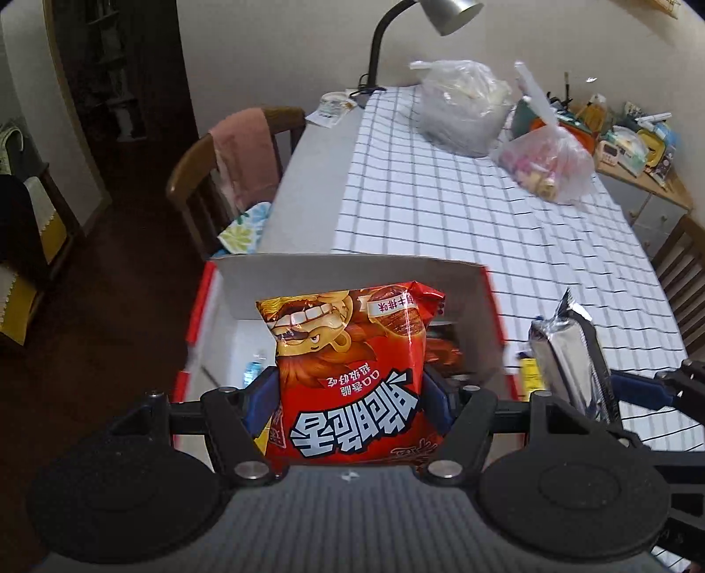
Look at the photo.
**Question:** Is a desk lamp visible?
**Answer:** Yes

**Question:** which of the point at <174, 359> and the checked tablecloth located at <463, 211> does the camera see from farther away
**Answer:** The point at <174, 359>

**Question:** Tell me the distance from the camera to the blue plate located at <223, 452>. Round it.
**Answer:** Not in frame

